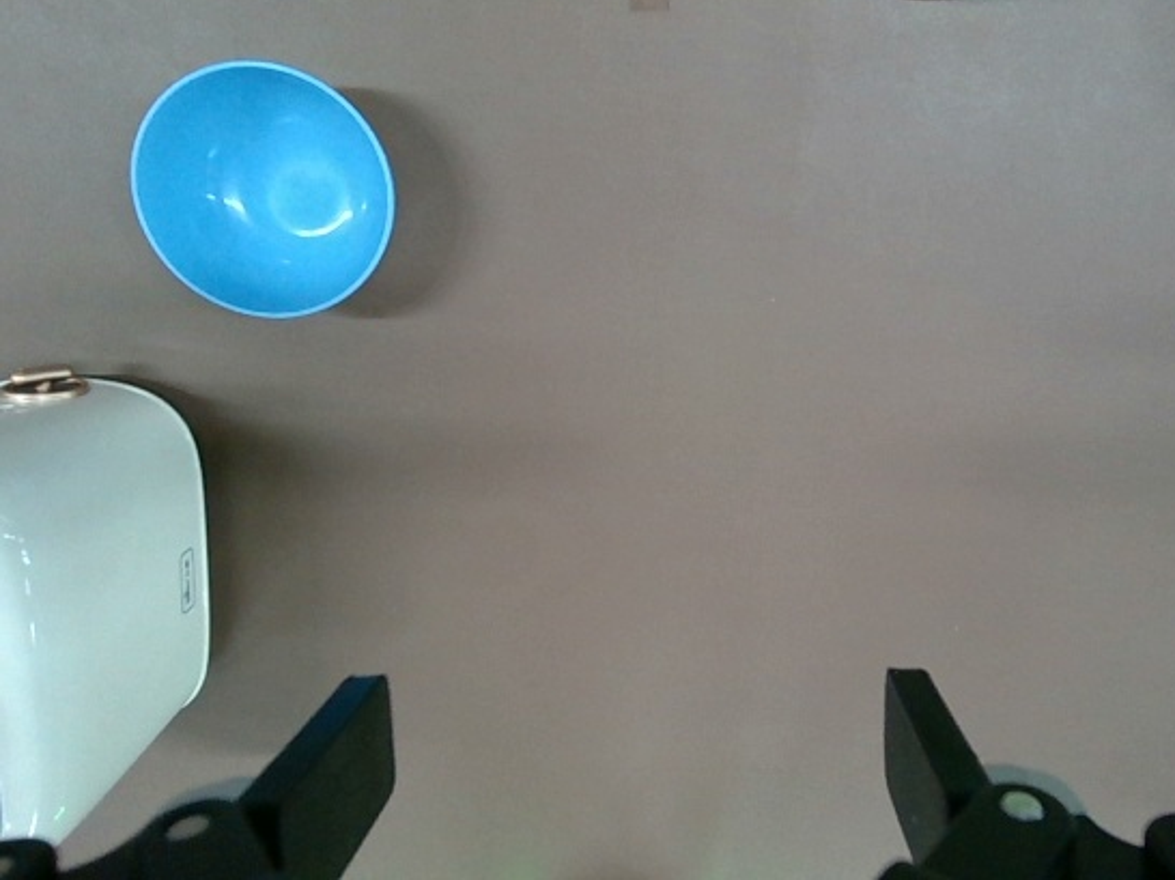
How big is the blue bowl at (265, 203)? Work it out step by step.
True size ≈ 13.2 cm
Edge pixels: (176, 275), (348, 103)
Size in pixels = √((348 - 176)² + (275 - 103)²) = 243 px
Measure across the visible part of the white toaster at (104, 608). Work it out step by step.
True size ≈ 22.9 cm
Edge pixels: (104, 381), (104, 792)
Size in pixels = 792 - 381 = 411 px
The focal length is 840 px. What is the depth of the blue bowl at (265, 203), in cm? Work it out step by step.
Distance from the camera = focal length × true size / size in pixels = 840 × 13.2 / 243 = 45.6 cm
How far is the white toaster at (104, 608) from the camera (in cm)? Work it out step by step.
Distance from the camera = focal length × true size / size in pixels = 840 × 22.9 / 411 = 46.8 cm
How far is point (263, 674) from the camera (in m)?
0.572
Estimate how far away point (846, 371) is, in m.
0.547
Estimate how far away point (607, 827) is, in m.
0.623
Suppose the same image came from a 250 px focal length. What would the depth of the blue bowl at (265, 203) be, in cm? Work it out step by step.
Distance from the camera = focal length × true size / size in pixels = 250 × 13.2 / 243 = 13.6 cm
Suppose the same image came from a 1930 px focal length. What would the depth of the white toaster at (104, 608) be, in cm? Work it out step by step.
Distance from the camera = focal length × true size / size in pixels = 1930 × 22.9 / 411 = 107.5 cm
